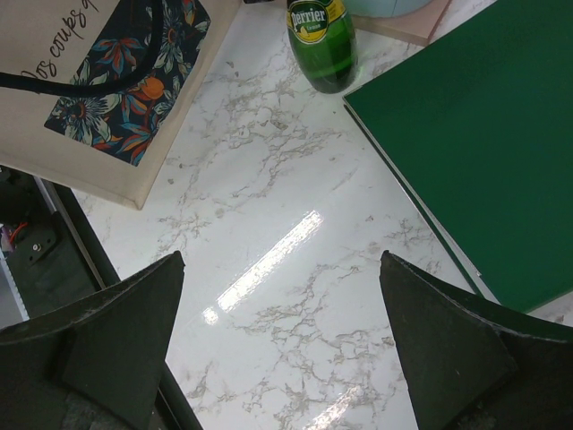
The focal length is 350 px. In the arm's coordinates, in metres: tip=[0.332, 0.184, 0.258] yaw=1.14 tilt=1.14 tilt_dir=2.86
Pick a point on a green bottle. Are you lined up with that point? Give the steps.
Green bottle: pixel (320, 29)
Spot straight below the gripper: (350, 290)
Error right in the image: about -0.001 m
Error up in the image: about 0.234 m
Image right, in the arm's axes = (cos(yaw), sin(yaw)) = (cos(1.14), sin(1.14)) = (0.418, 0.909)
Image up, in the arm's axes = (-sin(yaw), cos(yaw)) = (-0.909, 0.418)
Move = error right * image right + error up * image up = -0.001 * (0.418, 0.909) + 0.234 * (-0.909, 0.418) = (-0.213, 0.097) m
Goal = tip + move = (0.332, 0.184) + (-0.213, 0.097) = (0.119, 0.281) m
Length of the move = sqrt((-0.213)^2 + 0.097^2) = 0.234 m
Lined up (within 0.02 m)? 0.234 >= 0.02, so no
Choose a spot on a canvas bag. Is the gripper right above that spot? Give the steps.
Canvas bag: pixel (102, 145)
Spot straight below the gripper: (350, 290)
Error right in the image: about -0.280 m
Error up in the image: about 0.174 m
Image right, in the arm's axes = (cos(yaw), sin(yaw)) = (cos(1.14), sin(1.14)) = (0.418, 0.909)
Image up, in the arm's axes = (-sin(yaw), cos(yaw)) = (-0.909, 0.418)
Move = error right * image right + error up * image up = -0.280 * (0.418, 0.909) + 0.174 * (-0.909, 0.418) = (-0.275, -0.182) m
Goal = tip + move = (0.332, 0.184) + (-0.275, -0.182) = (0.057, 0.002) m
Length of the move = sqrt((-0.275)^2 + (-0.182)^2) = 0.330 m
Lined up (within 0.02 m)? 0.330 >= 0.02, so no
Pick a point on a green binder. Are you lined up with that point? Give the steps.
Green binder: pixel (468, 120)
Spot straight below the gripper: (350, 290)
Error right in the image: about 0.128 m
Error up in the image: about 0.157 m
Image right, in the arm's axes = (cos(yaw), sin(yaw)) = (cos(1.14), sin(1.14)) = (0.418, 0.909)
Image up, in the arm's axes = (-sin(yaw), cos(yaw)) = (-0.909, 0.418)
Move = error right * image right + error up * image up = 0.128 * (0.418, 0.909) + 0.157 * (-0.909, 0.418) = (-0.089, 0.182) m
Goal = tip + move = (0.332, 0.184) + (-0.089, 0.182) = (0.243, 0.366) m
Length of the move = sqrt((-0.089)^2 + 0.182^2) = 0.203 m
Lined up (within 0.02 m)? 0.203 >= 0.02, so no
